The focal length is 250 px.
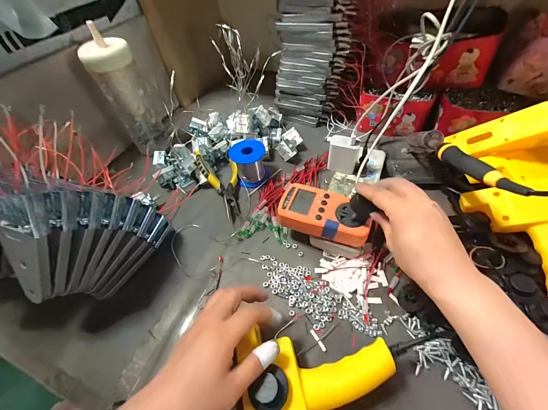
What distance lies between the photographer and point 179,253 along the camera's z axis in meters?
0.403

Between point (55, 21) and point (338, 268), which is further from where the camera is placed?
point (55, 21)

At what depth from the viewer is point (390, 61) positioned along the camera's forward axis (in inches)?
20.17

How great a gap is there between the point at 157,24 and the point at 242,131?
367 millimetres

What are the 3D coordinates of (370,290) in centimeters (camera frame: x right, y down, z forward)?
(13.3, 11.8, 34.0)

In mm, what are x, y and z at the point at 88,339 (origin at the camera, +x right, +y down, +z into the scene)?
(-259, 188, 345)

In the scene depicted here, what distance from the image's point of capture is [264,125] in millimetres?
542

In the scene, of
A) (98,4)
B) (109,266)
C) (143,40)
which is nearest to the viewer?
(109,266)

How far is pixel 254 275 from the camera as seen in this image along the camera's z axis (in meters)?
0.364

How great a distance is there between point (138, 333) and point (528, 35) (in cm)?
78.6

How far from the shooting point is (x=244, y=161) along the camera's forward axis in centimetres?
44.7

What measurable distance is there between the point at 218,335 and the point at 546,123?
486 mm

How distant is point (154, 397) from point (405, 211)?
27.6 centimetres

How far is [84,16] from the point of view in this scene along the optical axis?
0.490 meters

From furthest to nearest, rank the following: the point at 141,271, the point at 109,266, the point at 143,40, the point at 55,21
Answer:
the point at 143,40, the point at 55,21, the point at 141,271, the point at 109,266

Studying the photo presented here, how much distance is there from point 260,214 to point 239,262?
8.7 centimetres

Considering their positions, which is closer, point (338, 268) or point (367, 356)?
point (367, 356)

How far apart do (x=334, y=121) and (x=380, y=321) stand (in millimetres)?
442

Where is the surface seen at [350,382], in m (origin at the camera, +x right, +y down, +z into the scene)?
(0.078, 0.181, 0.251)

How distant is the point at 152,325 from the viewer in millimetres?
339

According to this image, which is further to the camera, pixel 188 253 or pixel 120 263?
pixel 188 253

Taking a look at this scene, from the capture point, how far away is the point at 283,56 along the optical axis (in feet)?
1.737

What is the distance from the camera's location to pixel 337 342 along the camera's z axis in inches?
11.93
